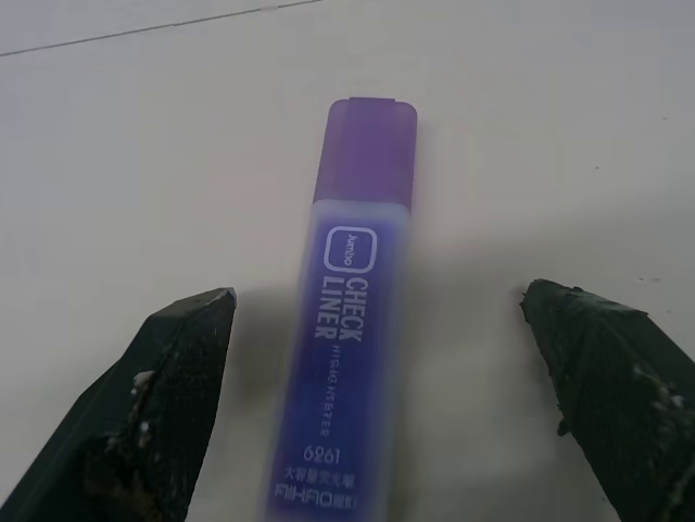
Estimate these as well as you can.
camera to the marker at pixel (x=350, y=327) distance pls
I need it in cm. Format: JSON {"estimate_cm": 9.2}
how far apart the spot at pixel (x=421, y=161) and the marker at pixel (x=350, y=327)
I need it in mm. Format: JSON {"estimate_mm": 64}
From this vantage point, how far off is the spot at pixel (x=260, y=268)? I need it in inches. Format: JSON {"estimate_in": 4.7}
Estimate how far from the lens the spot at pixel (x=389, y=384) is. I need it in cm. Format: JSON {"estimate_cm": 8.9}
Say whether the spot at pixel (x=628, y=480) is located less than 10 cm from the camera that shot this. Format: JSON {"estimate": true}
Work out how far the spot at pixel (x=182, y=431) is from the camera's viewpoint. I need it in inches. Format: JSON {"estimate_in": 2.8}
